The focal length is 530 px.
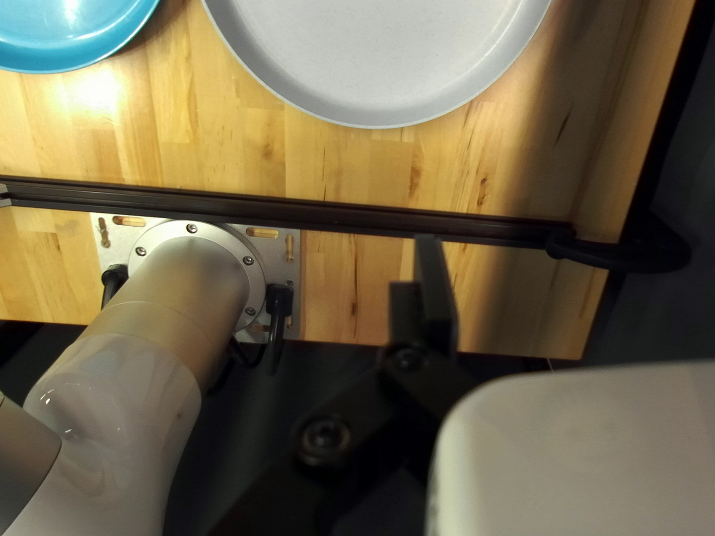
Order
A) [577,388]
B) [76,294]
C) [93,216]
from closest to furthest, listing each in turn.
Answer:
[577,388] < [93,216] < [76,294]

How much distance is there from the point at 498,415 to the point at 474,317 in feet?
1.458

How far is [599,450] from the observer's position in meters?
0.066

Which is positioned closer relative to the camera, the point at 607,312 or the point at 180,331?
the point at 180,331

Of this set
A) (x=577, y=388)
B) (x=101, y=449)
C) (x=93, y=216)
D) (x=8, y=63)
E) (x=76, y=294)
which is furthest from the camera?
(x=76, y=294)

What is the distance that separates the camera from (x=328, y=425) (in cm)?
9.4

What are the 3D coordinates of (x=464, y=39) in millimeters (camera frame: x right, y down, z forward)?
(80, -170, 388)

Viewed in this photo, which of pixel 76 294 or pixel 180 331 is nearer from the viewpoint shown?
pixel 180 331

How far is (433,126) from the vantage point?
422 millimetres

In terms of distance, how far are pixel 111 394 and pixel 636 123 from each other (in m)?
0.422

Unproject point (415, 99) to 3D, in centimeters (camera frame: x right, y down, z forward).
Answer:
(4.5, -13.2, 41.0)

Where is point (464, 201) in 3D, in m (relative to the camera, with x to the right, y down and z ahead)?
(0.092, -0.058, 0.451)

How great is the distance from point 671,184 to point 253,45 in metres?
0.381

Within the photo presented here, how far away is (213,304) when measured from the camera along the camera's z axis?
40.7 centimetres

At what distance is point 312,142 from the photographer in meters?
0.435

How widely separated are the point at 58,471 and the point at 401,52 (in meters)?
0.342

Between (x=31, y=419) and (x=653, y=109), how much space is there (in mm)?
458

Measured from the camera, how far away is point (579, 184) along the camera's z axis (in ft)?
1.435

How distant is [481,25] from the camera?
0.383 meters

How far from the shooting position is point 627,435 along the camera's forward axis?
0.068 m

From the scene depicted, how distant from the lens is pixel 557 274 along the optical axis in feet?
1.561

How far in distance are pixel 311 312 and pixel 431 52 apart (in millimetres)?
261
